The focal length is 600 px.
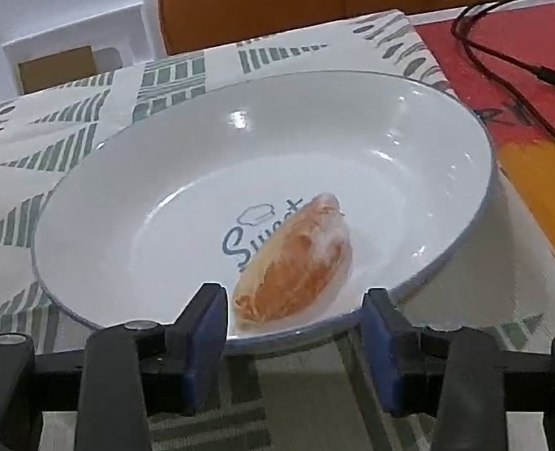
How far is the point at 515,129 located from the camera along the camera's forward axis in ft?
1.087

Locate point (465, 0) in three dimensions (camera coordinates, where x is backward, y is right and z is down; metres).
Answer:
(-0.742, 0.252, -0.297)

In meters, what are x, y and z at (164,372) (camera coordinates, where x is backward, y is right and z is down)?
(-0.093, -0.018, 0.024)

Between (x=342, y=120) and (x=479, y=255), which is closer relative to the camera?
(x=479, y=255)

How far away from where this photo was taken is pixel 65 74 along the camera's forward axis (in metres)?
1.715

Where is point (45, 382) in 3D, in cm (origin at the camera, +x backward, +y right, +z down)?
(-8.8, -3.6, 2.5)

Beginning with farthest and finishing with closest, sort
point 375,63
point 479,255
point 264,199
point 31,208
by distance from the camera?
point 375,63
point 31,208
point 264,199
point 479,255

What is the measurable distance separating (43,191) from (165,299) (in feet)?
0.501

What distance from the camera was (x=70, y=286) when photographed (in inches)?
9.30

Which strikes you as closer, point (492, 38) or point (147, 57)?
point (492, 38)

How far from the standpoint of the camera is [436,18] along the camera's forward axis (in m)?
0.513

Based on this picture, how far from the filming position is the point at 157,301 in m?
0.260

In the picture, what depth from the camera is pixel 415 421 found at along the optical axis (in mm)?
191

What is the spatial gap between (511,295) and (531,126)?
153mm

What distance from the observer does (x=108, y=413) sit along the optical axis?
71mm

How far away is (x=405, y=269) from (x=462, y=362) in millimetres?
138

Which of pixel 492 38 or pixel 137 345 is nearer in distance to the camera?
pixel 137 345

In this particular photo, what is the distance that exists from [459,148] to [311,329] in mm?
118

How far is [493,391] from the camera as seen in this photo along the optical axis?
2.99 inches

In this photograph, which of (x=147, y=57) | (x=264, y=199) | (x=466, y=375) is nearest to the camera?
(x=466, y=375)

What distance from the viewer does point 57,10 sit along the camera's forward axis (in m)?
1.653

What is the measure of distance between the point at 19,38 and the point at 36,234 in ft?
5.519
